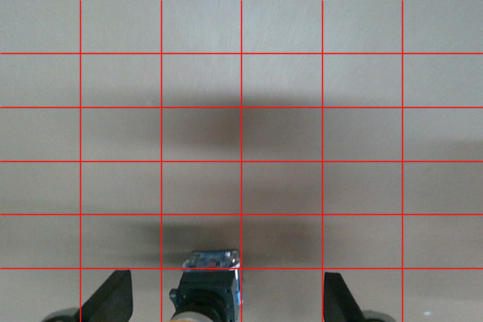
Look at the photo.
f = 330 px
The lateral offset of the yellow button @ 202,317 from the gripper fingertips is 1.3 cm left.
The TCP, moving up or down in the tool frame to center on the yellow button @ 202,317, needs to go 1.5 cm down.
